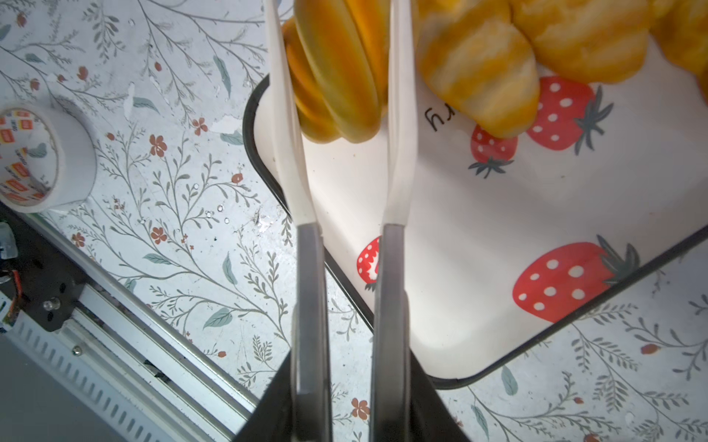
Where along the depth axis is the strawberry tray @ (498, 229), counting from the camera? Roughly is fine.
roughly 19 cm

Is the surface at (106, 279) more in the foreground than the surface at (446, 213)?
nope

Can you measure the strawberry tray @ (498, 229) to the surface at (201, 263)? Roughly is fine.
roughly 26 cm

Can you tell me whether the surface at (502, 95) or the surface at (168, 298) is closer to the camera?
the surface at (502, 95)

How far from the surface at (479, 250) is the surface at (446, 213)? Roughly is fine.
roughly 4 cm

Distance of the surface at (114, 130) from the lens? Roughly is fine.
roughly 23 cm

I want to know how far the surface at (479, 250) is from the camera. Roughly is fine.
roughly 19 cm

